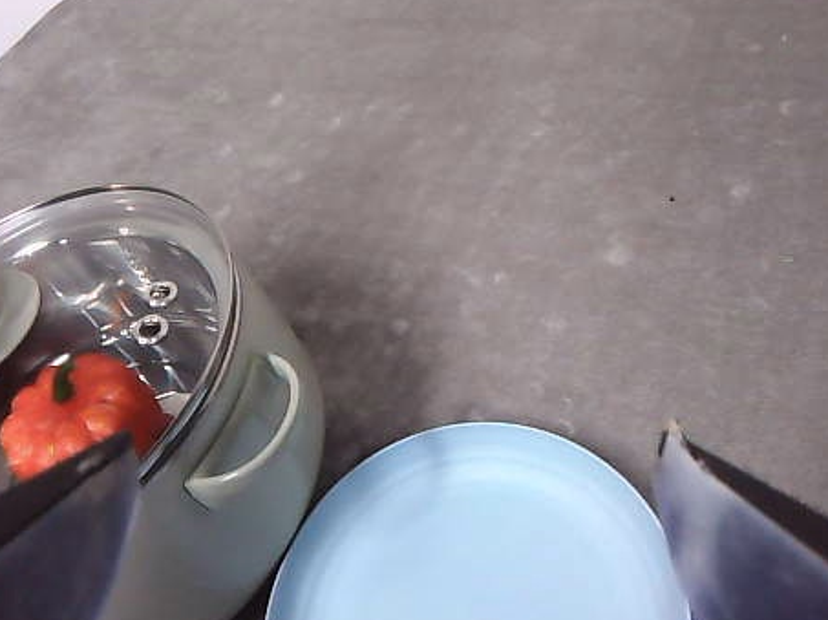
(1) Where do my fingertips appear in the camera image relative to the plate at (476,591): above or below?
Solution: Above.
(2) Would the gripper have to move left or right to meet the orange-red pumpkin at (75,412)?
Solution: Left.
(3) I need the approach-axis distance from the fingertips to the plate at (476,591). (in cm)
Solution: 21.2 centimeters.
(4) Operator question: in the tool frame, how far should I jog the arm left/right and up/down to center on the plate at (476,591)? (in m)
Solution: 0.039 meters right / 0.213 meters down.
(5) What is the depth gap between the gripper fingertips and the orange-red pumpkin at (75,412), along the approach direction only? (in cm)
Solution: 25.5 centimeters.
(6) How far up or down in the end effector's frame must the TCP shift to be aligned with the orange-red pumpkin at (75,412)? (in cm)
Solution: 13.6 centimeters down.
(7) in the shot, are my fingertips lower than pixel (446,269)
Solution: Yes.
